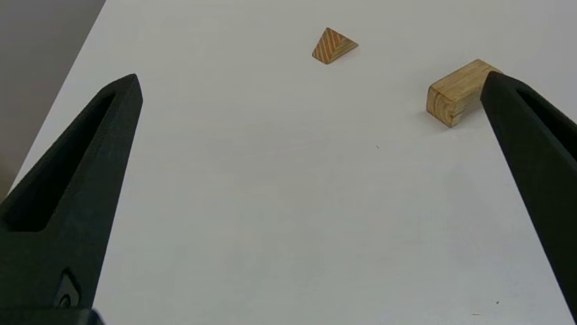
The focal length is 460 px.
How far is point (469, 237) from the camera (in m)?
0.31
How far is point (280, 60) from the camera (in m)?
0.48
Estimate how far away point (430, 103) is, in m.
0.39
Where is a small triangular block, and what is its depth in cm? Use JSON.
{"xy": [333, 46], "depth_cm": 47.1}
